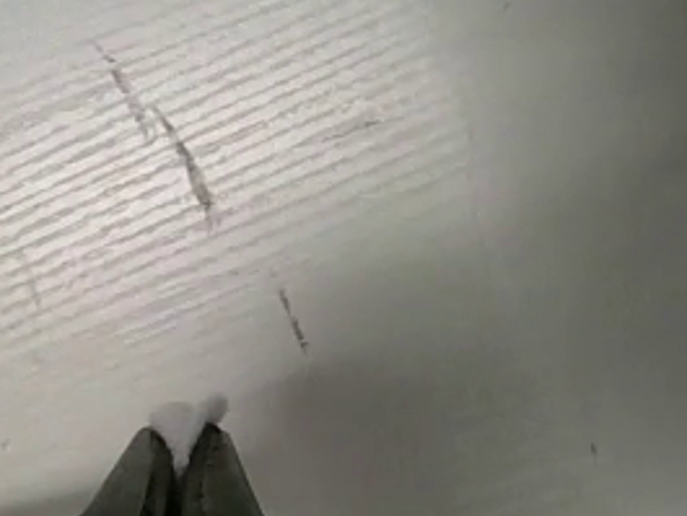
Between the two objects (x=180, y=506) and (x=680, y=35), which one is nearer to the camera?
(x=180, y=506)

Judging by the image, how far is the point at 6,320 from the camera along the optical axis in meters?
0.20

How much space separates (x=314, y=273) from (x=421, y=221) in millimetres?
22

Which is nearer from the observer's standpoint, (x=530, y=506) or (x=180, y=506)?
(x=180, y=506)

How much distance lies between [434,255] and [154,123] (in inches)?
2.34

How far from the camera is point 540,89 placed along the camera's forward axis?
198 mm

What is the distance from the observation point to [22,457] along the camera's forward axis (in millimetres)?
196

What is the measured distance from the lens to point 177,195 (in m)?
0.20

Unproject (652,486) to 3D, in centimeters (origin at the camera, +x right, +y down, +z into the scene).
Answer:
(5.9, 4.4, 20.1)

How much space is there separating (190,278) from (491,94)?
0.219 ft

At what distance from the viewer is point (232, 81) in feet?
0.64

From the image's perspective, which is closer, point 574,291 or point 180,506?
point 180,506

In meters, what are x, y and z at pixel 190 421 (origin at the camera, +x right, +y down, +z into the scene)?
(-0.030, 0.032, 0.197)

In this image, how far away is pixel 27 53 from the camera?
7.67 inches

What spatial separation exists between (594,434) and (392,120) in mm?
72

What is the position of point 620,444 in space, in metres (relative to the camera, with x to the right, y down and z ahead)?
(0.053, 0.036, 0.200)

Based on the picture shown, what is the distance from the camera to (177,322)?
0.20m

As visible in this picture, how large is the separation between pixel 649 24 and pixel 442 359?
2.86 inches

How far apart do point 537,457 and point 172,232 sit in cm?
8.3

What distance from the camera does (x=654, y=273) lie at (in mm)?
200

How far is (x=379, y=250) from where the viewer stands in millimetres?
198
